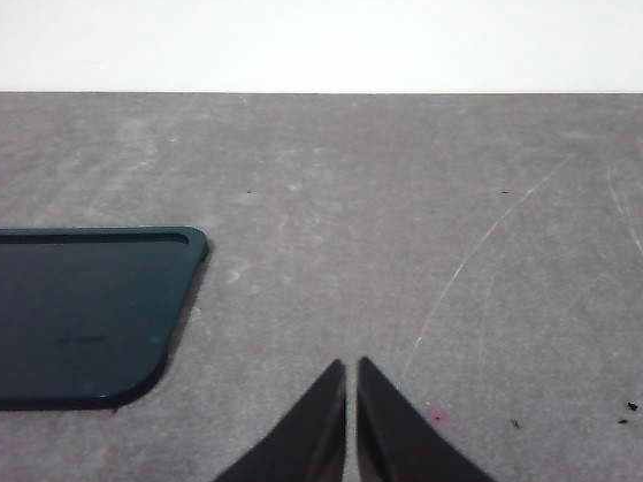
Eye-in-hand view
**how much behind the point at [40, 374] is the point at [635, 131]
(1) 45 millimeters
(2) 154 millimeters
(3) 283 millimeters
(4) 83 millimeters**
3

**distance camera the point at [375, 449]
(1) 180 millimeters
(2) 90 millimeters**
2

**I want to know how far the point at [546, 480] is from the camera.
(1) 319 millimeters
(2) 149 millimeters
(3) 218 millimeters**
3

